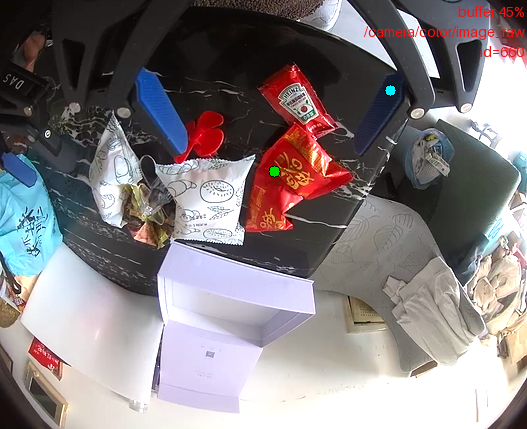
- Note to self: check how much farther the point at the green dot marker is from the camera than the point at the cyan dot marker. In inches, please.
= 4.6
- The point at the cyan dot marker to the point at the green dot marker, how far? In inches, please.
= 5.0
